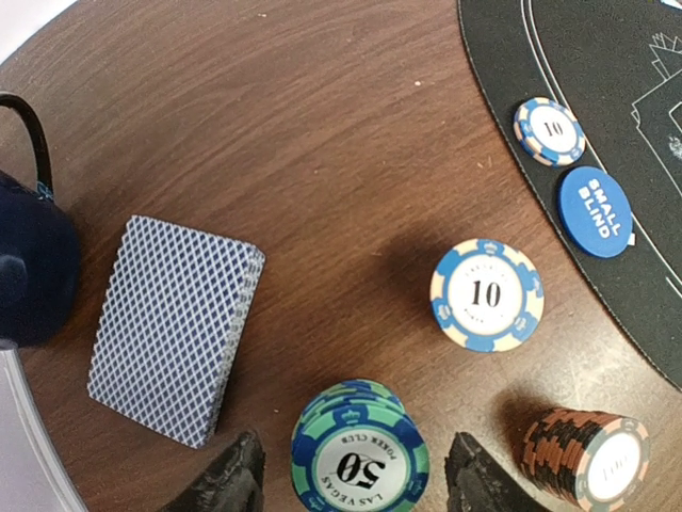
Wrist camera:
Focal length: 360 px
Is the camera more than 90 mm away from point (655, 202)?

yes

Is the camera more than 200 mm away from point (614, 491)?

no

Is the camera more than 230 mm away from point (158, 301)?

no

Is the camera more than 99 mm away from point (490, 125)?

yes

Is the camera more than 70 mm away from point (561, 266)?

yes

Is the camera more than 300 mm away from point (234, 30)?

no

